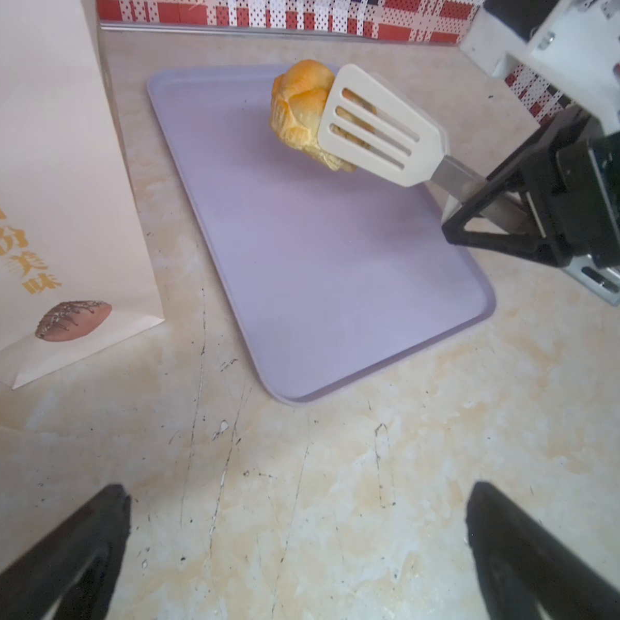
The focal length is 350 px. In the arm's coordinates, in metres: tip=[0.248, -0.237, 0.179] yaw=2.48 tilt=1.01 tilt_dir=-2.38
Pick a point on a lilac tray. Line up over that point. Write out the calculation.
Lilac tray: pixel (350, 287)
Where the gripper would land: (237, 517)
Gap right in the picture ≈ 0.094 m
Gap up in the picture ≈ 0.181 m
Picture right, in the arm's axes = (cos(yaw), sin(yaw)) = (cos(2.48), sin(2.48)) = (-0.789, 0.614)
Picture up, in the arm's axes = (-sin(yaw), cos(yaw)) = (-0.614, -0.789)
Move = gap right × picture right + gap up × picture up = 0.094 × (-0.789, 0.614) + 0.181 × (-0.614, -0.789) = (-0.185, -0.085) m
Goal = tip + move = (0.248, -0.237) + (-0.185, -0.085) = (0.063, -0.322) m
Distance to move = √((-0.185)² + (-0.085)²) = 0.204 m
Already lined up (within 0.02 m)? 0.204 ≥ 0.02, so no
